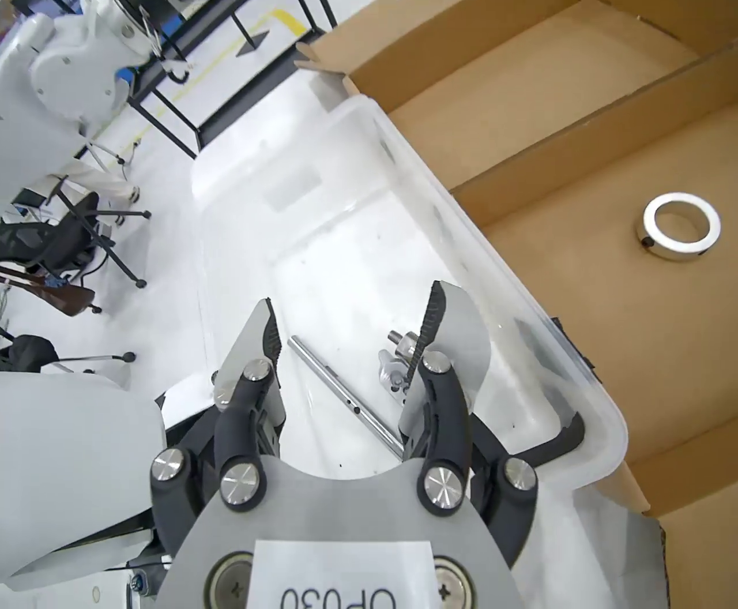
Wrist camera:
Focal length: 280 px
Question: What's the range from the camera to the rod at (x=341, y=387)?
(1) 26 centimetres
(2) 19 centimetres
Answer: (1) 26 centimetres

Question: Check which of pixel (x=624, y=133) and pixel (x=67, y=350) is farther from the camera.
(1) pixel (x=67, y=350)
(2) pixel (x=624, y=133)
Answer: (1) pixel (x=67, y=350)

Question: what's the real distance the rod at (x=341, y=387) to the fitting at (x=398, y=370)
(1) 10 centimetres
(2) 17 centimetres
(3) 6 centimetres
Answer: (3) 6 centimetres

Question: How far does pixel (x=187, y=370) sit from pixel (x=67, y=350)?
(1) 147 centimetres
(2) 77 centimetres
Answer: (1) 147 centimetres

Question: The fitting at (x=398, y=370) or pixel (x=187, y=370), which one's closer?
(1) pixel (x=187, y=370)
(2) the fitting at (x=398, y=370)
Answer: (2) the fitting at (x=398, y=370)

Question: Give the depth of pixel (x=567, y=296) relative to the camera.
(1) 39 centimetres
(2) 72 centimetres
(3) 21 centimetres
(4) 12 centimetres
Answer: (3) 21 centimetres

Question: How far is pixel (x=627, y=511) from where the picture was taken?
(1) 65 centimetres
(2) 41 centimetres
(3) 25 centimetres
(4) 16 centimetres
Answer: (4) 16 centimetres

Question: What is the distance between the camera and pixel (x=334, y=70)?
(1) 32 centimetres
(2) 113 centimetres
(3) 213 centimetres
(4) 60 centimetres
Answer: (1) 32 centimetres

